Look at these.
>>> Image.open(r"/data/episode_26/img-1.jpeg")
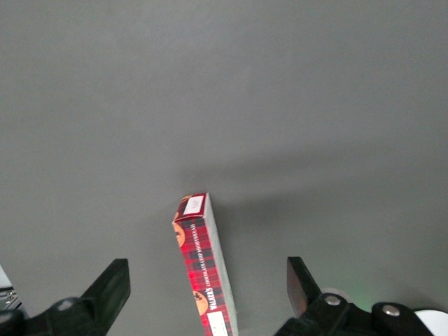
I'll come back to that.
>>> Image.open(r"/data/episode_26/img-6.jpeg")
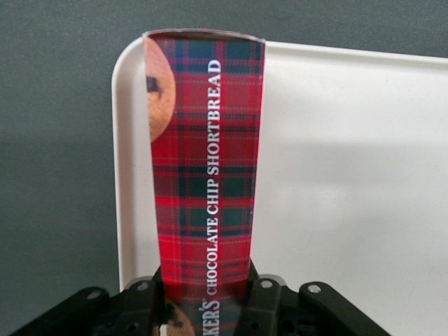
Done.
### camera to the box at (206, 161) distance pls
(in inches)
It's about 4.3 inches away.

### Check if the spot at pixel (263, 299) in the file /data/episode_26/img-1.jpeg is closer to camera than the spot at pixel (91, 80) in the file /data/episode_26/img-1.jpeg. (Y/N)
N

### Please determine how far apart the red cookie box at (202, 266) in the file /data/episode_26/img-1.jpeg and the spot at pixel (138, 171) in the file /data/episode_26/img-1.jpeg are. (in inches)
I get 7.4 inches.

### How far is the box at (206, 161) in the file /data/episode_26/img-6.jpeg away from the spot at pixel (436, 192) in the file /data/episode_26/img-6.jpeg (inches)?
About 7.7 inches.

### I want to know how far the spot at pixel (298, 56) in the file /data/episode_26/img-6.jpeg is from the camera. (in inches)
6.9 inches, roughly.

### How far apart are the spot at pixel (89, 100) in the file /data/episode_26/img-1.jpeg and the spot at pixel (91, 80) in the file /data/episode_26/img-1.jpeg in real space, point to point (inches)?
Around 1.1 inches.

